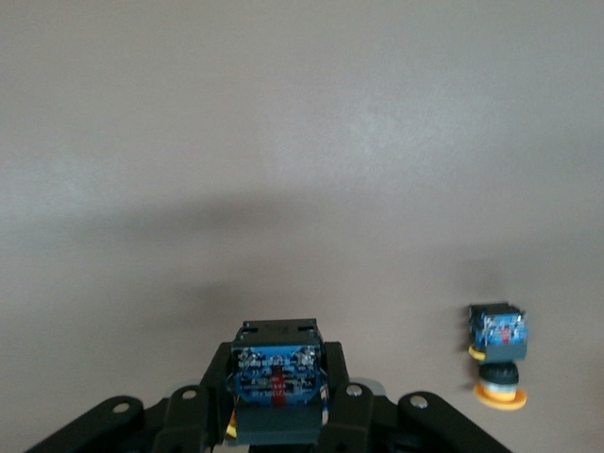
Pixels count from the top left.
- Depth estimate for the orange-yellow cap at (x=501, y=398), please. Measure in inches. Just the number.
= 11.2
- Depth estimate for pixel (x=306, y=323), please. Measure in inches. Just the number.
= 6.3
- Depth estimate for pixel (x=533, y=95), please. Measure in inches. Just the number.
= 10.9
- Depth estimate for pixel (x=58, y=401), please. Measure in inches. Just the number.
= 12.6
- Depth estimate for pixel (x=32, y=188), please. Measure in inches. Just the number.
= 11.5
